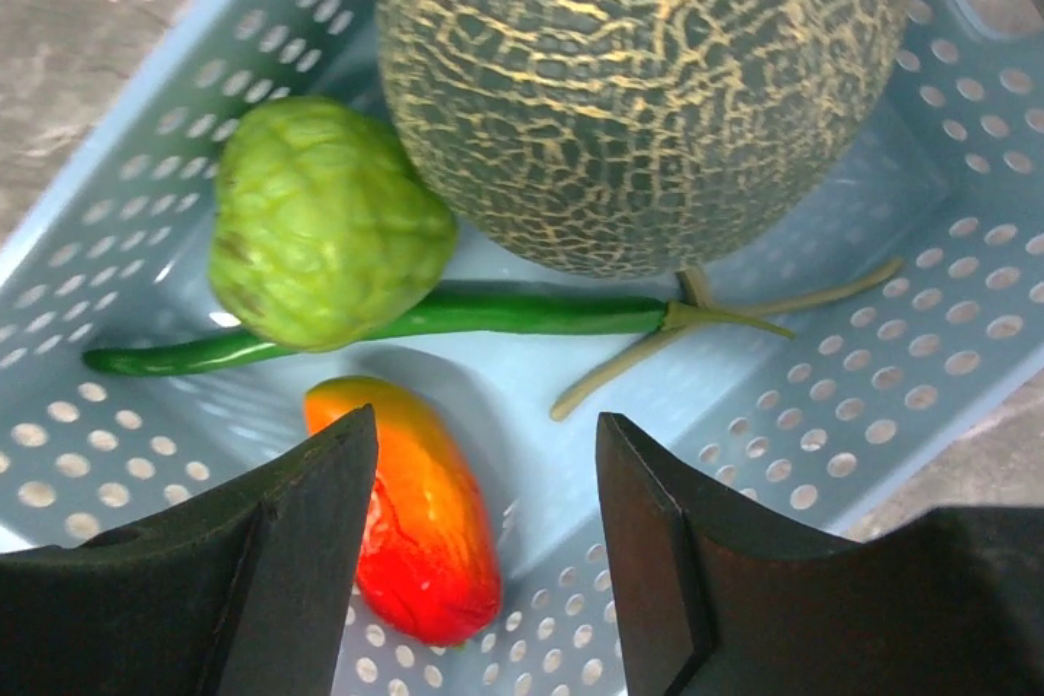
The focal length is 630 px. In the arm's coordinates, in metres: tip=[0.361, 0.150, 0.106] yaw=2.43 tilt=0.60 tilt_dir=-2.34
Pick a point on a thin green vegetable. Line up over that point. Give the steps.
Thin green vegetable: at (456, 311)
Where the gripper would land: (488, 336)
Error right in the picture ≈ -0.011 m
Error up in the picture ≈ 0.009 m
Picture right, in the arm's axes = (cos(yaw), sin(yaw)) = (cos(2.43), sin(2.43)) = (-0.757, 0.653)
Picture up, in the arm's axes = (-sin(yaw), cos(yaw)) = (-0.653, -0.757)
Move = error right × picture right + error up × picture up = -0.011 × (-0.757, 0.653) + 0.009 × (-0.653, -0.757) = (0.002, -0.014) m
Goal = tip + move = (0.361, 0.150) + (0.002, -0.014) = (0.363, 0.136) m
Length of the move = √(0.002² + (-0.014)²) = 0.014 m
Lined up already (within 0.02 m)? 0.014 < 0.02, so yes
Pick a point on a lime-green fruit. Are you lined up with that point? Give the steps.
Lime-green fruit: at (335, 231)
Where the gripper would land: (488, 336)
Error right in the picture ≈ -0.037 m
Error up in the picture ≈ 0.043 m
Picture right, in the arm's axes = (cos(yaw), sin(yaw)) = (cos(2.43), sin(2.43)) = (-0.757, 0.653)
Picture up, in the arm's axes = (-sin(yaw), cos(yaw)) = (-0.653, -0.757)
Move = error right × picture right + error up × picture up = -0.037 × (-0.757, 0.653) + 0.043 × (-0.653, -0.757) = (0.000, -0.057) m
Goal = tip + move = (0.361, 0.150) + (0.000, -0.057) = (0.361, 0.093) m
Length of the move = √(0.000² + (-0.057)²) = 0.057 m
Lined up (within 0.02 m)? 0.057 ≥ 0.02, so no
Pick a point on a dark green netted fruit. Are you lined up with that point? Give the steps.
Dark green netted fruit: at (625, 126)
Where the gripper would land: (488, 336)
Error right in the picture ≈ 0.026 m
Error up in the picture ≈ 0.065 m
Picture right, in the arm's axes = (cos(yaw), sin(yaw)) = (cos(2.43), sin(2.43)) = (-0.757, 0.653)
Picture up, in the arm's axes = (-sin(yaw), cos(yaw)) = (-0.653, -0.757)
Move = error right × picture right + error up × picture up = 0.026 × (-0.757, 0.653) + 0.065 × (-0.653, -0.757) = (-0.062, -0.032) m
Goal = tip + move = (0.361, 0.150) + (-0.062, -0.032) = (0.299, 0.118) m
Length of the move = √((-0.062)² + (-0.032)²) = 0.070 m
Lined up (within 0.02 m)? 0.070 ≥ 0.02, so no
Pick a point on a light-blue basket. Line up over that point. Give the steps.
Light-blue basket: at (41, 453)
Where the gripper would land: (488, 336)
Error right in the picture ≈ -0.132 m
Error up in the picture ≈ -0.021 m
Picture right, in the arm's axes = (cos(yaw), sin(yaw)) = (cos(2.43), sin(2.43)) = (-0.757, 0.653)
Picture up, in the arm's axes = (-sin(yaw), cos(yaw)) = (-0.653, -0.757)
Move = error right × picture right + error up × picture up = -0.132 × (-0.757, 0.653) + (-0.021) × (-0.653, -0.757) = (0.114, -0.070) m
Goal = tip + move = (0.361, 0.150) + (0.114, -0.070) = (0.475, 0.080) m
Length of the move = √(0.114² + (-0.070)²) = 0.134 m
Lined up already (within 0.02 m)? 0.134 ≥ 0.02, so no
